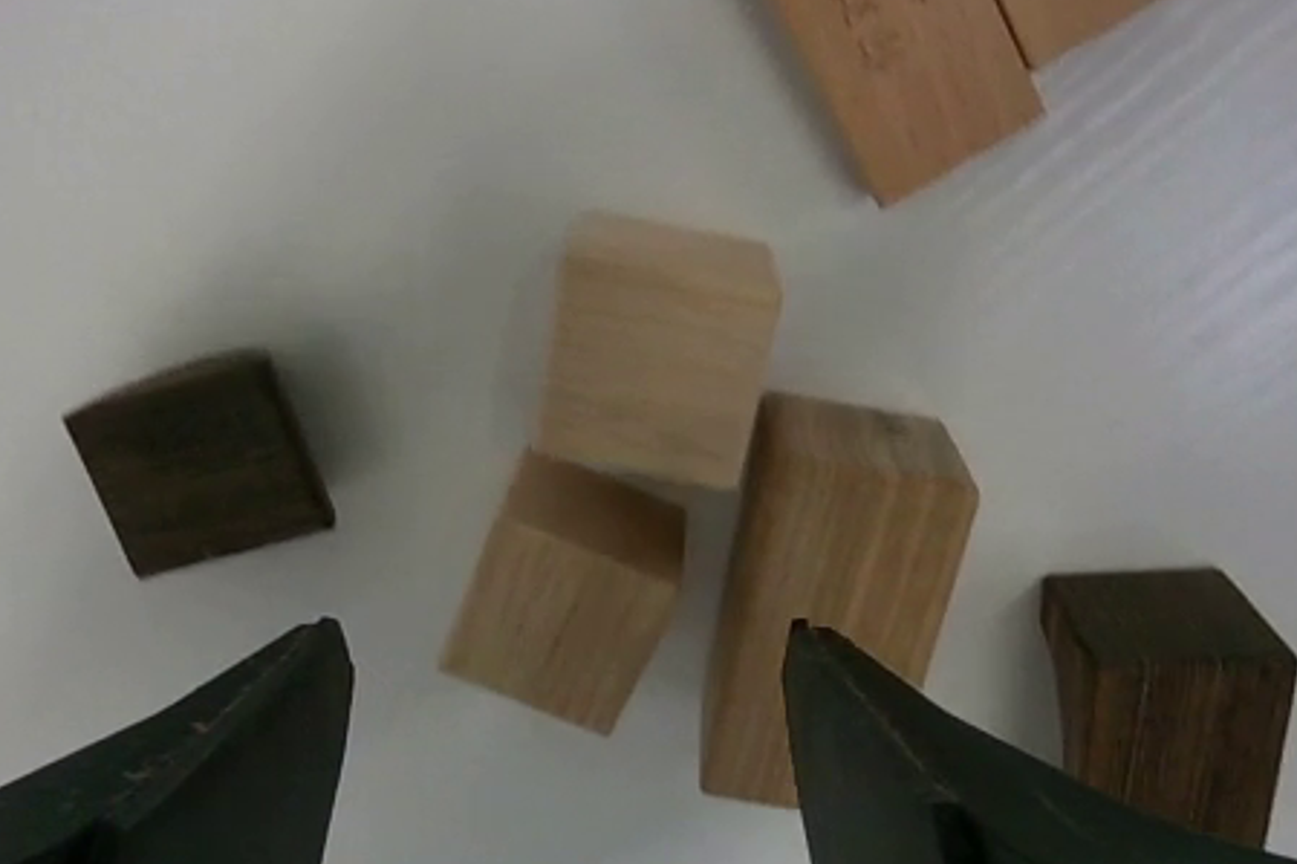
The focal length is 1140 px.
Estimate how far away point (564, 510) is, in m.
0.174
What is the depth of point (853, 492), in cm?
15.8
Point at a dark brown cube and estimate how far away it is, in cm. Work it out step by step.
Position in the image: (192, 452)
Edges: (163, 374), (232, 549)
Size in pixels = sqrt((232 - 163)^2 + (549 - 374)^2) = 188 px
Actual size ≈ 3.0 cm
Depth = focal length * actual size / size in pixels = 1140 * 3.0 / 188 = 18.2 cm
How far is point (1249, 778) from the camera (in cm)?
17.1
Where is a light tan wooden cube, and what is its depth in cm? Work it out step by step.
Position in the image: (668, 313)
Edges: (555, 330), (765, 372)
Size in pixels = sqrt((765 - 555)^2 + (372 - 330)^2) = 214 px
Actual size ≈ 2.9 cm
Depth = focal length * actual size / size in pixels = 1140 * 2.9 / 214 = 15.4 cm
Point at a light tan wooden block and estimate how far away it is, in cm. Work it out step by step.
Position in the image: (862, 495)
Edges: (725, 587), (938, 629)
Size in pixels = sqrt((938 - 725)^2 + (629 - 587)^2) = 217 px
Actual size ≈ 3.2 cm
Depth = focal length * actual size / size in pixels = 1140 * 3.2 / 217 = 16.8 cm
